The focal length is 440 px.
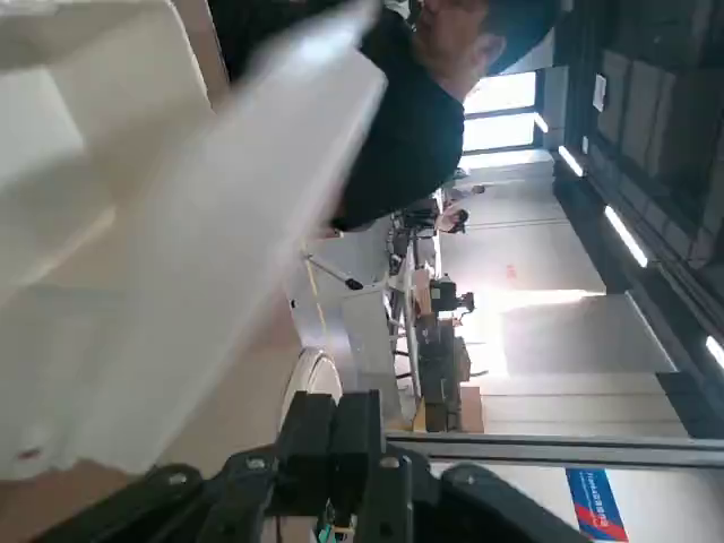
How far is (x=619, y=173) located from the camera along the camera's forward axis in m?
5.804

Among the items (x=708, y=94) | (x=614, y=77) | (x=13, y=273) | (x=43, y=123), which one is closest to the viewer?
(x=13, y=273)

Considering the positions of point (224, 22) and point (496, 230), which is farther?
point (496, 230)

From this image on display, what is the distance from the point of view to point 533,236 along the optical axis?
21.666 ft

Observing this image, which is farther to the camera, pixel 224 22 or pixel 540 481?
pixel 540 481

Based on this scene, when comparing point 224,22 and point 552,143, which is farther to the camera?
point 552,143

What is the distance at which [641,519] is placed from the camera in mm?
3339

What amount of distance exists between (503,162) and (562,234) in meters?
1.440

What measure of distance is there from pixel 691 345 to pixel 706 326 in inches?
18.58

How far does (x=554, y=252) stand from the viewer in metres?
6.490

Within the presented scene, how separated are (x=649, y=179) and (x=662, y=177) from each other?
208 mm

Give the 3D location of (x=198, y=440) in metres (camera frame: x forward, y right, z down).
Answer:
(0.349, -0.134, 0.132)

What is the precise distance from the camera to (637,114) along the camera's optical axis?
522.7cm

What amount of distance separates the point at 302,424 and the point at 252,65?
29.47 inches

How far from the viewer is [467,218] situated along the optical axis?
677.1cm

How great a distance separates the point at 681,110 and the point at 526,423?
3.776 m

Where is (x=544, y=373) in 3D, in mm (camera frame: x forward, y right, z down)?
(5490, 2256, 1231)

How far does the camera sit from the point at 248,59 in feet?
2.399

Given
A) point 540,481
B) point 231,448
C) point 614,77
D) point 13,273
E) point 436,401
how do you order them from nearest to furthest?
point 13,273
point 231,448
point 436,401
point 540,481
point 614,77

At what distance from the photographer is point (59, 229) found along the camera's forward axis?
291 millimetres

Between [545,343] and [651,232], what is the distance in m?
1.874

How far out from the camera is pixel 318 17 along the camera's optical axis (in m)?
0.706

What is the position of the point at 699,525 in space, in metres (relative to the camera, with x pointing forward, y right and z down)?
(3.238, 2.483, 1.854)
